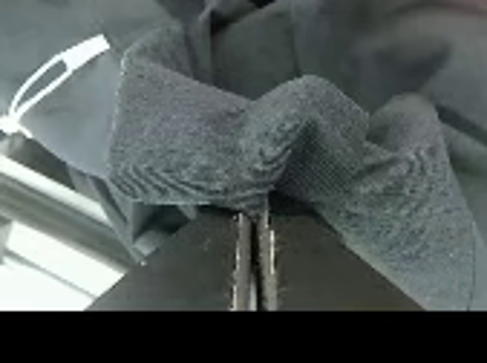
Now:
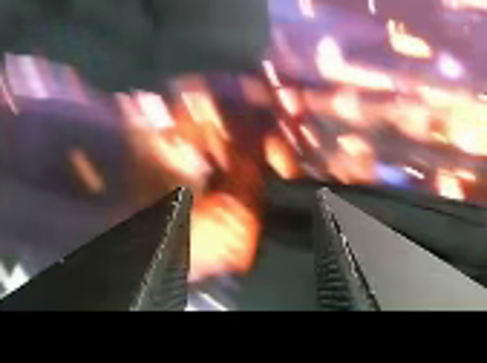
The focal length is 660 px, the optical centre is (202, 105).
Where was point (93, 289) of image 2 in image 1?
on the gripper
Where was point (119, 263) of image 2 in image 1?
on the gripper
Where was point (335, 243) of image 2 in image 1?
on the gripper
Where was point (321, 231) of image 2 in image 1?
on the gripper
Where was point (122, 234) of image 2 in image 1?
on the gripper
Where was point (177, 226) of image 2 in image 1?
on the gripper
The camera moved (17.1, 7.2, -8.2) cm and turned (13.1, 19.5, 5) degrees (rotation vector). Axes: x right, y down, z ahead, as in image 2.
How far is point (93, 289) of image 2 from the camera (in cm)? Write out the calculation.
Match in image 1: it moves with the camera, so can't triangulate
Estimated depth ≈ 10.5 cm
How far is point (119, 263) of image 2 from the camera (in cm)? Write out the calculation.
Match in image 1: it moves with the camera, so can't triangulate
Estimated depth ≈ 11.6 cm
